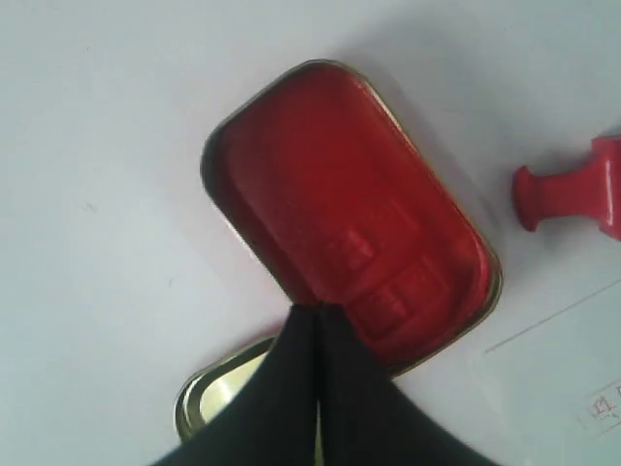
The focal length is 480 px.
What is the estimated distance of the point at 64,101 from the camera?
22.2 cm

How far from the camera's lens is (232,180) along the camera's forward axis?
8.02 inches

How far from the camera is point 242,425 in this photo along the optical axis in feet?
0.223

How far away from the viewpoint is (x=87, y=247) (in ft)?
0.756

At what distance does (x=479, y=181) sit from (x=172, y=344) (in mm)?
165

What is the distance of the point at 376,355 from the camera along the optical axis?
0.708 ft

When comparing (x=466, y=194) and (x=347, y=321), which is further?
(x=466, y=194)

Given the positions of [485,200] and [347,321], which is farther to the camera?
[485,200]

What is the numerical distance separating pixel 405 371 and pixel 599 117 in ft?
0.458

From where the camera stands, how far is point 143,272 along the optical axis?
231 mm

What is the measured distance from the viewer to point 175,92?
0.220m

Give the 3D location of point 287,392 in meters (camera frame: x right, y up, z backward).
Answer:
(-0.003, -0.029, -0.077)

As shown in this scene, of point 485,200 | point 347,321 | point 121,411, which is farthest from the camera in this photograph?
point 121,411

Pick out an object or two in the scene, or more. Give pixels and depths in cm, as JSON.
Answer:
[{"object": "white paper", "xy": [572, 380], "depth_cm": 22.6}, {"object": "open red ink tin", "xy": [354, 208], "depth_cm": 21.0}, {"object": "red stamp", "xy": [572, 194], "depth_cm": 20.4}]

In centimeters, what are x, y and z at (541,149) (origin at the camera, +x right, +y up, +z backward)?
(10.3, 2.8, -21.2)

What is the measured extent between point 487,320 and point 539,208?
0.187ft

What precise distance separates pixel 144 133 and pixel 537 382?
21.8 cm

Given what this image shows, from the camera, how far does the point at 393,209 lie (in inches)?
8.23
